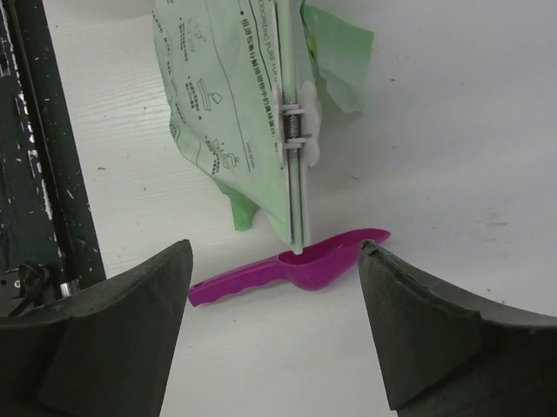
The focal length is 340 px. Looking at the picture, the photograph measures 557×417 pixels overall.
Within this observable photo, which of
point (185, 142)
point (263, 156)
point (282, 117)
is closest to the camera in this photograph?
point (282, 117)

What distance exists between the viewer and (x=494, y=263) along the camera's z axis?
39.8 cm

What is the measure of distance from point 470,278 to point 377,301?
0.340m

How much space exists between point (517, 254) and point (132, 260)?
17.85 inches

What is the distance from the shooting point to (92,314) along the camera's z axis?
71 millimetres

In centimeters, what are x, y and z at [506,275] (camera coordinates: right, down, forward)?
(27.1, 7.8, 39.8)

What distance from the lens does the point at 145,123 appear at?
1.277ft

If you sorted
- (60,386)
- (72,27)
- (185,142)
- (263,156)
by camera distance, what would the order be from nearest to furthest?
(60,386) → (263,156) → (185,142) → (72,27)

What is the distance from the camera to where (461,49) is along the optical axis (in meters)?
0.385

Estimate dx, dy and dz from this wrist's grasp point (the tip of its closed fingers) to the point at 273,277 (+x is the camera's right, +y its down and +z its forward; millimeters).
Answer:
(-3, 56, 216)

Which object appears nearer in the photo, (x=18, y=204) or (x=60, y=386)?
(x=60, y=386)

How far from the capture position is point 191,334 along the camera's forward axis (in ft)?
1.318

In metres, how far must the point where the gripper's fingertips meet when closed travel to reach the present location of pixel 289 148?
0.067

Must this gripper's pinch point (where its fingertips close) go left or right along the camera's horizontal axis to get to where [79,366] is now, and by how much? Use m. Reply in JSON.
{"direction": "left", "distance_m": 0.036}

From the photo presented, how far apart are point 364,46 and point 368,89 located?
47mm

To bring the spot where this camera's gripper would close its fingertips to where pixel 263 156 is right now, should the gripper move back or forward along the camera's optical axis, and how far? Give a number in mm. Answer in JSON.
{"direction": "forward", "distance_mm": 101}

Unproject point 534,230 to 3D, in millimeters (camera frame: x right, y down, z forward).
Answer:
(302, 25, 396)

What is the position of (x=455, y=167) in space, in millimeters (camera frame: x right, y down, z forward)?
(206, -49, 392)

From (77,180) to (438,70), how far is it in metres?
0.439

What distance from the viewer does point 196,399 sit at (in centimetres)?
40.6

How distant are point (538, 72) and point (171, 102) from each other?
0.407 m

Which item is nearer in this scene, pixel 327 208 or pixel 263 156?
pixel 263 156

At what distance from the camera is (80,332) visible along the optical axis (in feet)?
0.213

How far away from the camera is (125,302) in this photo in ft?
0.278

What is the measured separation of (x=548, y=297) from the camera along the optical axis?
1.311ft

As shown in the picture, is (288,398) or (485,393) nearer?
(485,393)

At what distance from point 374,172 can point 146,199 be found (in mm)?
266
